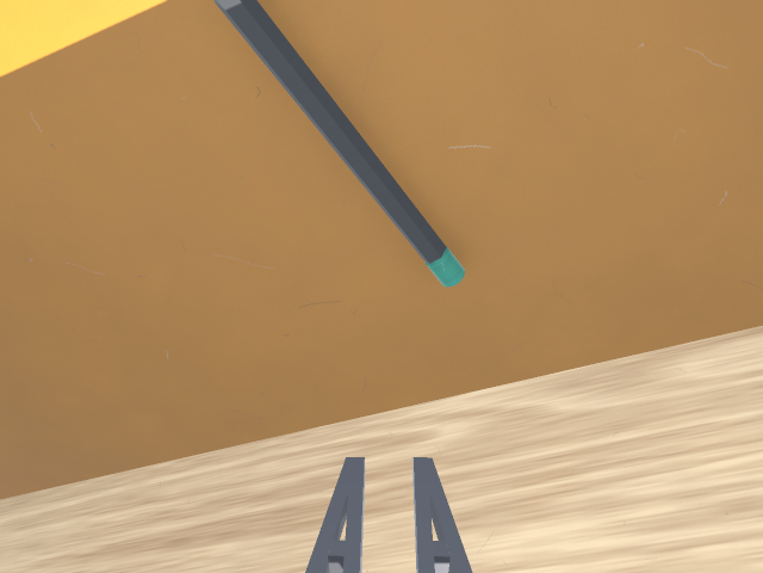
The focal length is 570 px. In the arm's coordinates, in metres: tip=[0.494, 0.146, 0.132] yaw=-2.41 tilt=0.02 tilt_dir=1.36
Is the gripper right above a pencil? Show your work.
Pencil: pixel (340, 134)
Spot straight below the gripper: (395, 165)
Error right in the image ≈ -0.018 m
Error up in the image ≈ 0.016 m
Image right, in the arm's axes = (cos(yaw), sin(yaw)) = (cos(-2.41), sin(-2.41)) = (-0.744, -0.668)
Image up, in the arm's axes = (-sin(yaw), cos(yaw)) = (0.668, -0.744)
Move = error right × image right + error up × image up = -0.018 × (-0.744, -0.668) + 0.016 × (0.668, -0.744) = (0.024, 0.000) m
Target = tip + move = (0.494, 0.146) + (0.024, 0.000) = (0.518, 0.146) m
Distance to move = √(0.024² + 0.000²) = 0.024 m
Lined up (within 0.02 m)? 0.024 ≥ 0.02, so no
